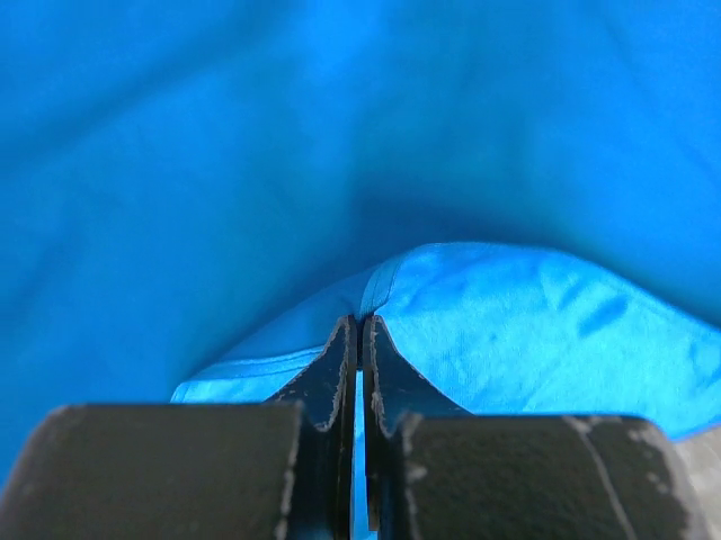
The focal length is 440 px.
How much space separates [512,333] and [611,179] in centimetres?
8.9

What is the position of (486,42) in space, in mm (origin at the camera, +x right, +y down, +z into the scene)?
(54, -104, 199)

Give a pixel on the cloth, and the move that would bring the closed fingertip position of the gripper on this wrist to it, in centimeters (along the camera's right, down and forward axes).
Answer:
(496,326), offset (6.4, 0.8, 6.2)

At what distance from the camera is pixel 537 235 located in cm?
22.0

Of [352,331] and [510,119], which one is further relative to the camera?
[510,119]

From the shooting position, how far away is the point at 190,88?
0.201 metres

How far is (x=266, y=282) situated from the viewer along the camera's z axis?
0.225 m

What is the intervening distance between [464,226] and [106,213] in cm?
17.6

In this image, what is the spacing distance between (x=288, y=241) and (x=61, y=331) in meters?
0.129

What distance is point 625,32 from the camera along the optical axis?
0.198 m

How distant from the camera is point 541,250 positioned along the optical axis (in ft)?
0.716

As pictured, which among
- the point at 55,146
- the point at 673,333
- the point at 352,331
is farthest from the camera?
the point at 673,333

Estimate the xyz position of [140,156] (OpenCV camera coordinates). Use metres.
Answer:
(-0.107, -0.055, 0.208)

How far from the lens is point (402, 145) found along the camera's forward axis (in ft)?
0.689

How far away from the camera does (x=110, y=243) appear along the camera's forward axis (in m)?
0.218

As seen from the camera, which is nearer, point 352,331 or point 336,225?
point 352,331

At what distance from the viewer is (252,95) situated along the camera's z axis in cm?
20.3

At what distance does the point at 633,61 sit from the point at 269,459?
0.786 feet
